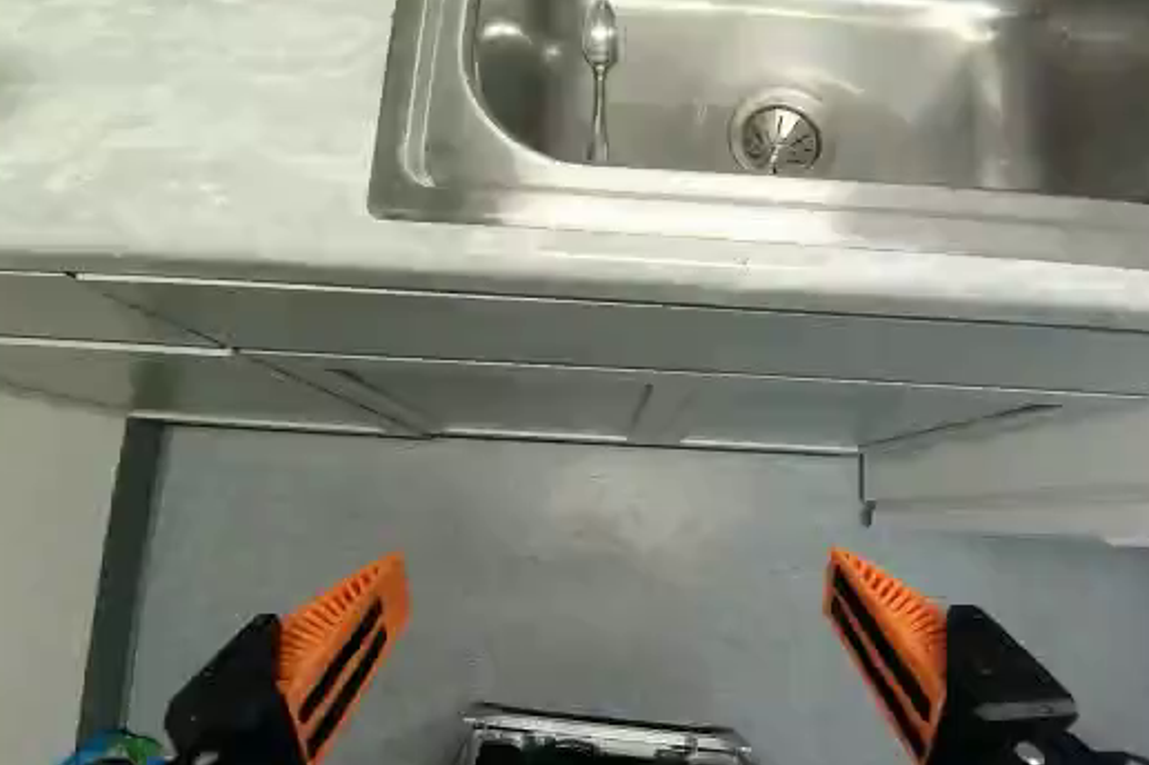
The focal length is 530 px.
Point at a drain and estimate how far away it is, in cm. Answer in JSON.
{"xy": [776, 138], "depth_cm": 56.2}
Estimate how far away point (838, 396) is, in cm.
60.1
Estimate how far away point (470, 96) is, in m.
0.322
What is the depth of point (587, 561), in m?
1.128
